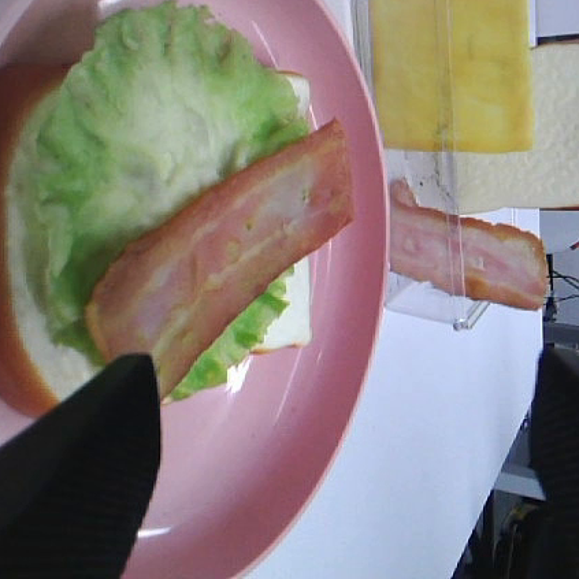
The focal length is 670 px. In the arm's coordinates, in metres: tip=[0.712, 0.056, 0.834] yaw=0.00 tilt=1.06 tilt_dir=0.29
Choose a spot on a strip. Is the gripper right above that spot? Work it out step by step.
Strip: pixel (177, 285)
Going straight down, the gripper lands at: (37, 330)
Gap right in the picture: about 0.040 m
Gap up in the picture: about 0.005 m
Picture right, in the arm's axes = (cos(yaw), sin(yaw)) = (cos(0.00), sin(0.00)) = (1.000, 0.000)
Picture up, in the arm's axes = (-sin(yaw), cos(yaw)) = (0.000, 1.000)
Move = gap right * picture right + gap up * picture up = 0.040 * (1.000, 0.000) + 0.005 * (0.000, 1.000) = (0.040, 0.005) m
Target = tip + move = (0.712, 0.056) + (0.040, 0.005) = (0.752, 0.061) m
Distance to move = sqrt(0.040^2 + 0.005^2) = 0.040 m
Lined up (within 0.02 m)? 0.040 >= 0.02, so no
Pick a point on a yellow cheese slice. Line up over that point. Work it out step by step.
Yellow cheese slice: pixel (463, 99)
Going straight down, the gripper lands at: (37, 330)
Gap right in the picture: about 0.214 m
Gap up in the picture: about 0.068 m
Picture right, in the arm's axes = (cos(yaw), sin(yaw)) = (cos(0.00), sin(0.00)) = (1.000, 0.000)
Picture up, in the arm's axes = (-sin(yaw), cos(yaw)) = (0.000, 1.000)
Move = gap right * picture right + gap up * picture up = 0.214 * (1.000, 0.000) + 0.068 * (0.000, 1.000) = (0.214, 0.068) m
Target = tip + move = (0.712, 0.056) + (0.214, 0.068) = (0.926, 0.124) m
Distance to move = sqrt(0.214^2 + 0.068^2) = 0.225 m
Lined up already (within 0.02 m)? 0.225 >= 0.02, so no
